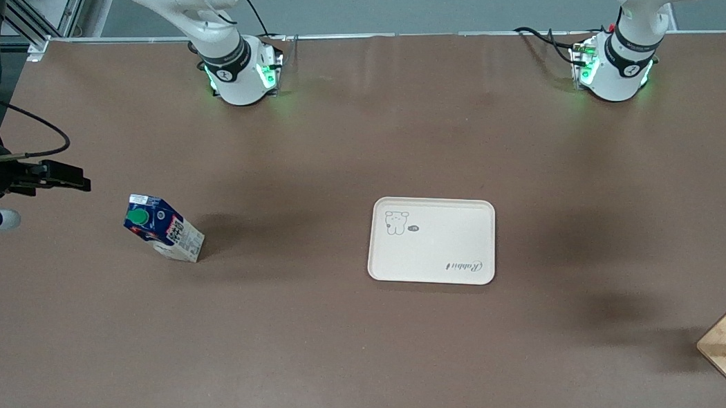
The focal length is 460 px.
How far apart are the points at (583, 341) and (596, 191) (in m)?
0.39
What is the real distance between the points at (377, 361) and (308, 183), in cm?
49.5
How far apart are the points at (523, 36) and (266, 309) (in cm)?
105.0
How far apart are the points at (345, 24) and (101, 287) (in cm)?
185.2
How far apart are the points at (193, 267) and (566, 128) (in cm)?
103.0
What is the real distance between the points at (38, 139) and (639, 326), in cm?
164.6
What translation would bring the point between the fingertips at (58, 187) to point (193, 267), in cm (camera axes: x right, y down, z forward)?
3.3, 15.2, 37.3
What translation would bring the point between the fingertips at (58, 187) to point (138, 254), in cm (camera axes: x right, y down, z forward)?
-11.1, 12.1, 38.6
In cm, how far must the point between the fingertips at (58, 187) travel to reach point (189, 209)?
43.4
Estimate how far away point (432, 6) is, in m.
2.43
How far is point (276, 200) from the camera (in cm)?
118.4
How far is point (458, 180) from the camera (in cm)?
119.0
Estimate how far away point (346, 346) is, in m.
1.05
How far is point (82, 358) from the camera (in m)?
1.05
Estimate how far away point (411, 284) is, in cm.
109.4
